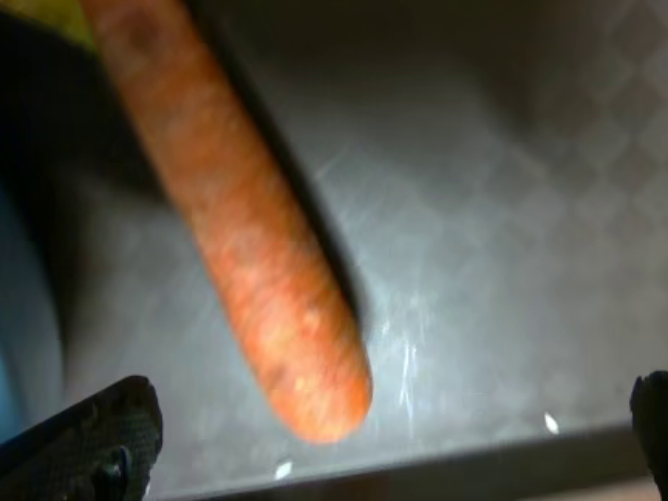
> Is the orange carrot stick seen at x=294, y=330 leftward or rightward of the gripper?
left
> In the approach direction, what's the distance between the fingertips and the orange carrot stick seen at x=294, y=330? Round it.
~2 centimeters
